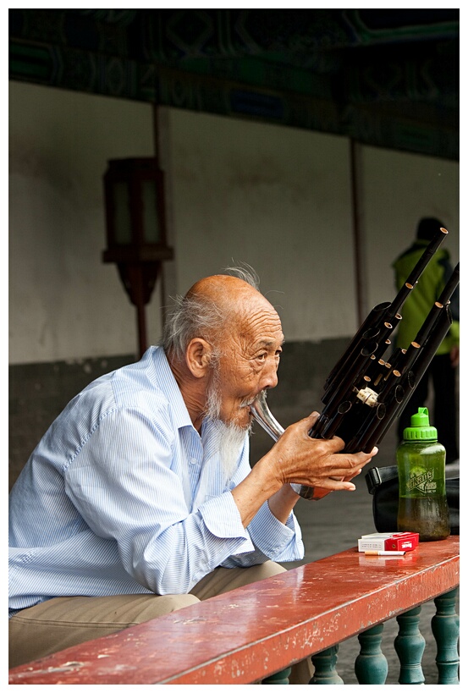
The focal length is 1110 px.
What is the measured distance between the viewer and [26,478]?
2.44 meters

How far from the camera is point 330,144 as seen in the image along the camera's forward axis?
1252 centimetres

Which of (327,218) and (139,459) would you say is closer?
(139,459)

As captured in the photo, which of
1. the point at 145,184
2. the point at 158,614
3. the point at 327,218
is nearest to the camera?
the point at 158,614

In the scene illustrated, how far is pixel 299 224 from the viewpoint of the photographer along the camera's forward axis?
12.0 m

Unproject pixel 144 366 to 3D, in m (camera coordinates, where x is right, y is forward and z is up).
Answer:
(-0.20, 2.53, -0.05)

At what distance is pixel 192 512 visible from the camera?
2449 millimetres

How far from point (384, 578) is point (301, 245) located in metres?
9.96

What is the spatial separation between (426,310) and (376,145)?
21.6 ft

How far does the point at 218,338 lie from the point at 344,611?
2.50 feet

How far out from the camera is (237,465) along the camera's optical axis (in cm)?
275

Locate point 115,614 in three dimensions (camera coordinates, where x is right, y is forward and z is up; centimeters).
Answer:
(-24, 228, -55)

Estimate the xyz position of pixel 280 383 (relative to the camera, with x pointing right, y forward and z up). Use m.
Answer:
(0.50, 11.95, -0.40)

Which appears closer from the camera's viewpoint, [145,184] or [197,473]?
[197,473]

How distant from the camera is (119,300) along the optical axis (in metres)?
9.42

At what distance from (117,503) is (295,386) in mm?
9824

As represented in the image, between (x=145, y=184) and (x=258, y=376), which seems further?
(x=145, y=184)

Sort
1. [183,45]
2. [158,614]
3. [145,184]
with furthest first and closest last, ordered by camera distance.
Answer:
[183,45]
[145,184]
[158,614]

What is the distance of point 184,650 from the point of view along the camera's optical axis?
1736mm

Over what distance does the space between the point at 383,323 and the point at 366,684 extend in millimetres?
766

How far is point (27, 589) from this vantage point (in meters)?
2.37

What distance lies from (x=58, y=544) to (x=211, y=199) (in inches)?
332

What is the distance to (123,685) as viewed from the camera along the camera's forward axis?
5.26 feet
